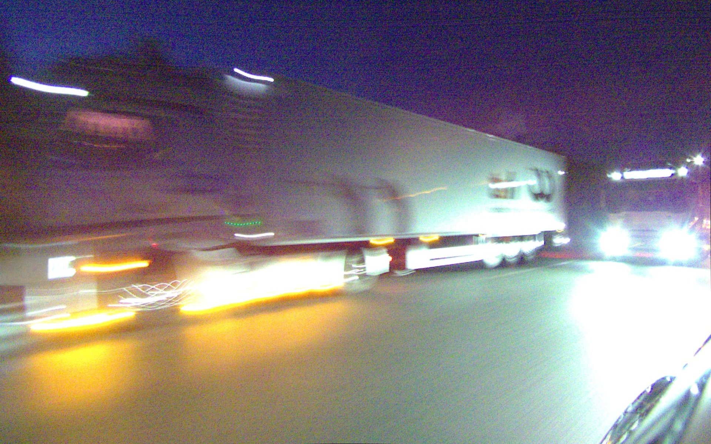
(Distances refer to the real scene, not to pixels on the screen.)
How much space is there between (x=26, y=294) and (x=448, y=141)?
1002 cm

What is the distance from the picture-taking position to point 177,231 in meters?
5.39

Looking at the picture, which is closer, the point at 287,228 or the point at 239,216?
the point at 239,216

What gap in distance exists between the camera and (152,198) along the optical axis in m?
5.18

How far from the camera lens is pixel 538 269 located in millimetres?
11195

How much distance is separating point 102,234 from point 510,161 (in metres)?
11.0

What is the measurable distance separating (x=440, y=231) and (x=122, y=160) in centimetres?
700

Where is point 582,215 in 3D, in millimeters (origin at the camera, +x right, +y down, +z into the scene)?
(29482, -230, 46782)

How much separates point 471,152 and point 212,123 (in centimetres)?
721

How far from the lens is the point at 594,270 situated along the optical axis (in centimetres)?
1109

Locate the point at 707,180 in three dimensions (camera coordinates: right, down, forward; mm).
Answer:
(13763, -1395, 14172)

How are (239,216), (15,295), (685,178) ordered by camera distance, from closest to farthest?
1. (239,216)
2. (15,295)
3. (685,178)

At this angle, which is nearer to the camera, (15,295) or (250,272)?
(250,272)

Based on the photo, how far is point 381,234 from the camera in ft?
26.1

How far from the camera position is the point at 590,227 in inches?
1398

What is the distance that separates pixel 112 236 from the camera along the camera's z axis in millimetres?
4890

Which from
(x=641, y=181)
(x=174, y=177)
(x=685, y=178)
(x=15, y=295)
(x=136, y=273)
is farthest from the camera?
(x=641, y=181)

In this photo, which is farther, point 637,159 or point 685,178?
point 637,159

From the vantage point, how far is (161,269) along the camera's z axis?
5.85 meters

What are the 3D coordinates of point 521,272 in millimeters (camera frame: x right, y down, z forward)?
(4875, 1504, 10482)

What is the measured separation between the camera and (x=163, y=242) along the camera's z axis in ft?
17.3

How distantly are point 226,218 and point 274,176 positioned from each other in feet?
4.09

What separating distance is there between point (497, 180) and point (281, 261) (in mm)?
7762
